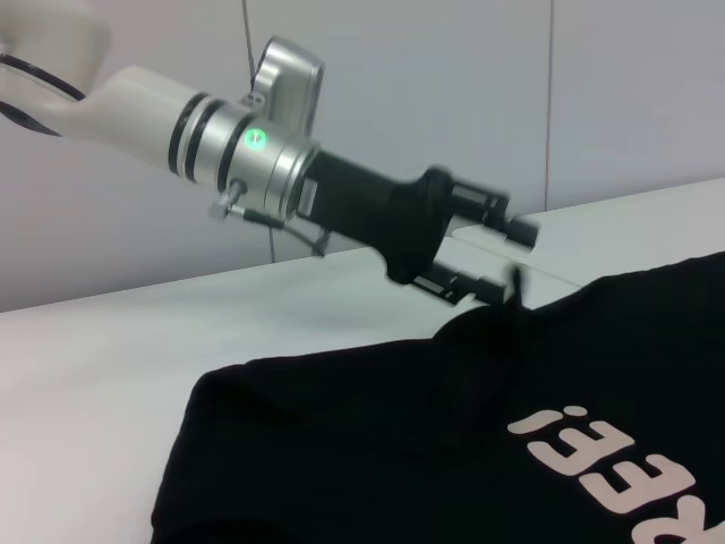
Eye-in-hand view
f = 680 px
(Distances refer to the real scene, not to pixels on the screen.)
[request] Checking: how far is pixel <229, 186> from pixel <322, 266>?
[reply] 29.8 centimetres.
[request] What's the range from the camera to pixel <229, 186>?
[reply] 48.4 centimetres.
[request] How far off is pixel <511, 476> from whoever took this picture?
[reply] 37.0 centimetres.
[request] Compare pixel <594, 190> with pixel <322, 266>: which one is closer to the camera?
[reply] Pixel <322, 266>.
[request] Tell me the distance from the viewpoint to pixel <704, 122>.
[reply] 102.9 centimetres.
